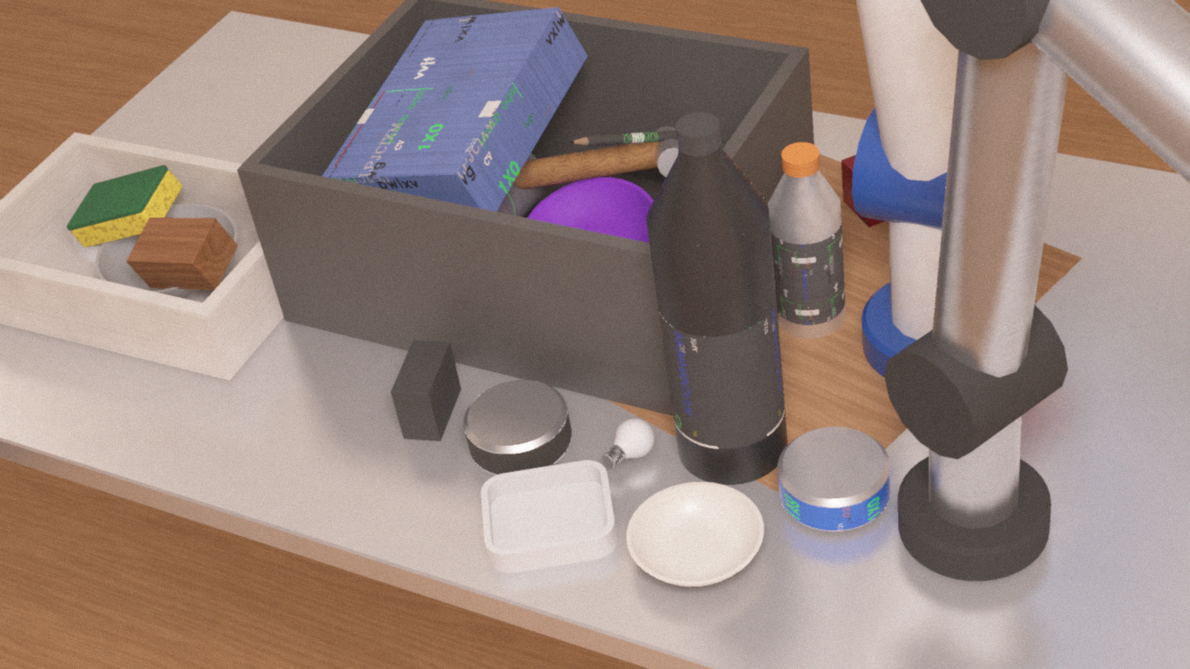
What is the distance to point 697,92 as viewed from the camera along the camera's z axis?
1614 millimetres

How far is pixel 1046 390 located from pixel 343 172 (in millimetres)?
628

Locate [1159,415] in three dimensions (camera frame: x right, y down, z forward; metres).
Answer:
(0.441, 0.064, 1.397)

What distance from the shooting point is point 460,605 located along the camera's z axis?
1.375 metres

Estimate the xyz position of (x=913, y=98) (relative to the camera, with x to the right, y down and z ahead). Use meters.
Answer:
(0.224, -0.166, 1.257)

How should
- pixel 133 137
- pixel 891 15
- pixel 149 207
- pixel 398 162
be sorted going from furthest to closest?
pixel 133 137 > pixel 149 207 > pixel 398 162 > pixel 891 15

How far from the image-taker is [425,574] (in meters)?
1.372

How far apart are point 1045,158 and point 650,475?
473 millimetres

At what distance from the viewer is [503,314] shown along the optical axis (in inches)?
58.26

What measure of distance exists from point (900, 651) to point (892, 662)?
1.1cm

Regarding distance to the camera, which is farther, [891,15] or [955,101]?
[891,15]

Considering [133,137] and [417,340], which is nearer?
[417,340]

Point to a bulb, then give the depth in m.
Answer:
(629, 442), 1.415 m

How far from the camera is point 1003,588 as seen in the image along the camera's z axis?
128.8cm

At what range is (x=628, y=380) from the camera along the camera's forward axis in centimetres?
146.3

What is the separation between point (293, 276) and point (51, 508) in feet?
4.013

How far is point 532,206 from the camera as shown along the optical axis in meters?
1.611

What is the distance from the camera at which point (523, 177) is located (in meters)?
1.571

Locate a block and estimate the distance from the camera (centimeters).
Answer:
(182, 253), 158.2 centimeters
